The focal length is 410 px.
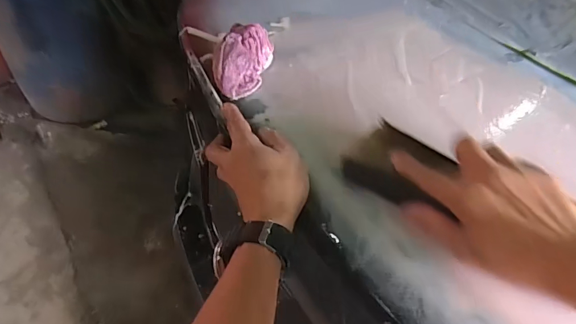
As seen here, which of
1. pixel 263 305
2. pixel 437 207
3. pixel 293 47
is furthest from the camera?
pixel 293 47

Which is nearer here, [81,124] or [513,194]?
[513,194]

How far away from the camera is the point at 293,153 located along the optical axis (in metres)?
0.381

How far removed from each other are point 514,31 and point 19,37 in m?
1.683

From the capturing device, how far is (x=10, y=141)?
78.32 inches

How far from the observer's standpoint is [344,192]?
0.381 m

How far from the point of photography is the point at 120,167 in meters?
1.669

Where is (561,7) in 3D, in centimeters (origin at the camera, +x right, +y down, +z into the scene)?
(35.0, -19.9, 52.2)

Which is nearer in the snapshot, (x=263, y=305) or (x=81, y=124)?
(x=263, y=305)

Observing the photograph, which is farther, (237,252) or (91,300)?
(91,300)

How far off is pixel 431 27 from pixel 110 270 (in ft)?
4.966

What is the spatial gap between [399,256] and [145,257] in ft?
4.957

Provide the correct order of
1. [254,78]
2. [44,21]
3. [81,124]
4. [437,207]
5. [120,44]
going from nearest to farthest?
[437,207] < [254,78] < [44,21] < [120,44] < [81,124]

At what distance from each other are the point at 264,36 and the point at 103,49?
4.889 feet

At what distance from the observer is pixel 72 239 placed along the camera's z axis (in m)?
1.594

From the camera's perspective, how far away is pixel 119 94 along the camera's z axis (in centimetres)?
190.5

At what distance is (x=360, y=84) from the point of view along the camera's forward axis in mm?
489

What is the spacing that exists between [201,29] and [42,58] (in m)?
1.362

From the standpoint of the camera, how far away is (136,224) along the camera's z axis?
1655 millimetres

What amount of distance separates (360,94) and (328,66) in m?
0.068

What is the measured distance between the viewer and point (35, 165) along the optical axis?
183.9cm

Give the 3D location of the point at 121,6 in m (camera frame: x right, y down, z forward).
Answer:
(-0.631, -0.590, 1.547)

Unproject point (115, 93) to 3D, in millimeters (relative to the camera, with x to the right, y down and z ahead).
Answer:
(-802, -319, 1894)
